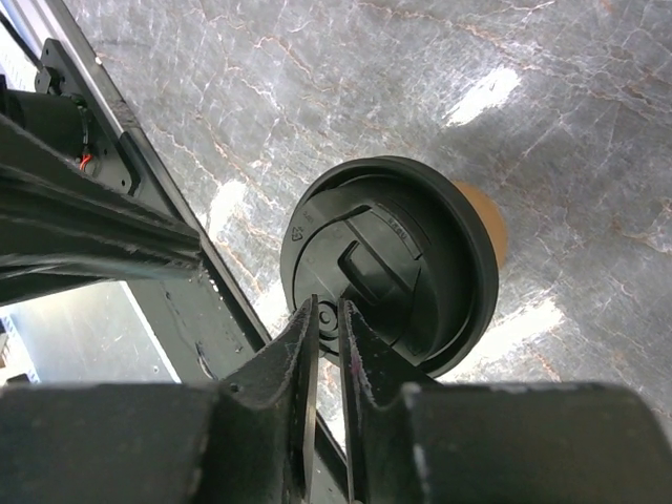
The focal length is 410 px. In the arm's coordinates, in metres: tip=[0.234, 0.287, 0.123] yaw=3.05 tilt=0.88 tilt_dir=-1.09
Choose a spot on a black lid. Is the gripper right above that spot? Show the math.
Black lid: at (420, 263)
Going straight down, the gripper lands at: (333, 308)
Gap right in the image: about 0.033 m
Gap up in the image: about 0.020 m
Image right, in the arm's axes = (cos(yaw), sin(yaw)) = (cos(3.05), sin(3.05)) = (-0.996, 0.091)
Image up, in the arm's axes = (-sin(yaw), cos(yaw)) = (-0.091, -0.996)
Move = gap right * image right + gap up * image up = 0.033 * (-0.996, 0.091) + 0.020 * (-0.091, -0.996) = (-0.035, -0.017) m
Target = tip + move = (0.234, 0.287) + (-0.035, -0.017) = (0.199, 0.270) m
Length of the move = sqrt((-0.035)^2 + (-0.017)^2) = 0.039 m
Lined up (within 0.02 m)? 0.039 >= 0.02, so no
